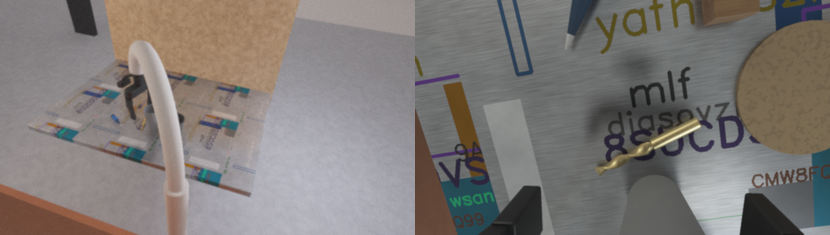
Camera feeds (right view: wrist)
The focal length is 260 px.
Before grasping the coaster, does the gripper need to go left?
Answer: No
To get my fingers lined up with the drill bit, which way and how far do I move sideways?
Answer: Right: 1.2 centimetres
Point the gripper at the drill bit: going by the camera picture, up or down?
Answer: Up
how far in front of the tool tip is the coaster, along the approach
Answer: 7.6 centimetres
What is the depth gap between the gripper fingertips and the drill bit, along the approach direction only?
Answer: 7.4 centimetres
